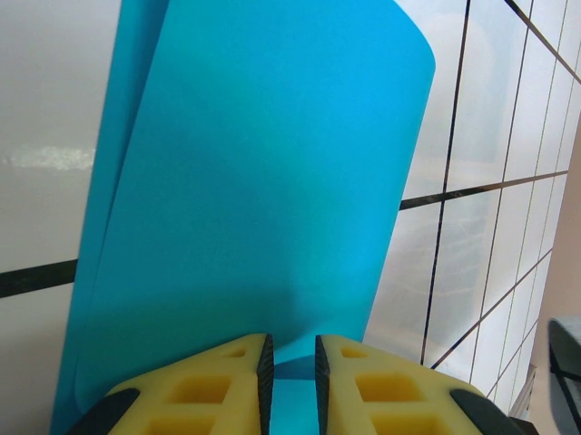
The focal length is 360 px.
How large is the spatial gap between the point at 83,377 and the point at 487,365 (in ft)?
1.089

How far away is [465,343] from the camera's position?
241 millimetres

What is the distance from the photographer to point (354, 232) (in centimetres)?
11.7

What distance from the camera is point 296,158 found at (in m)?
0.092

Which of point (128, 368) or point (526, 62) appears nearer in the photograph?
point (128, 368)

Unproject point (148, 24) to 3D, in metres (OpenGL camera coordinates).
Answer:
(-0.024, 0.034, -0.061)

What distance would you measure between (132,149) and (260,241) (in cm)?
3.7

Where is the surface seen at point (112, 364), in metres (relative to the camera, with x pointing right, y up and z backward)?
(-0.034, -0.028, -0.068)

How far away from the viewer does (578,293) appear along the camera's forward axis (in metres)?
0.504

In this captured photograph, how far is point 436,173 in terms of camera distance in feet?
0.520

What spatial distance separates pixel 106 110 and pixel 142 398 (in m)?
0.050

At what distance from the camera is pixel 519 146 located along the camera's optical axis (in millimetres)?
255

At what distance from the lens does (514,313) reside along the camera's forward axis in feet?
1.155

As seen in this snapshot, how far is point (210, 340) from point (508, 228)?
26.7cm

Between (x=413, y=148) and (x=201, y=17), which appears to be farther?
(x=413, y=148)

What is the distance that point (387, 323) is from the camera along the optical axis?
0.491 feet

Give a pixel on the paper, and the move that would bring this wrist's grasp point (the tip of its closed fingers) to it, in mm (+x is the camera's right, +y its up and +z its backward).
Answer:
[263,181], offset (-7, 43, 8)

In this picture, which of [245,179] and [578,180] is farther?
[578,180]
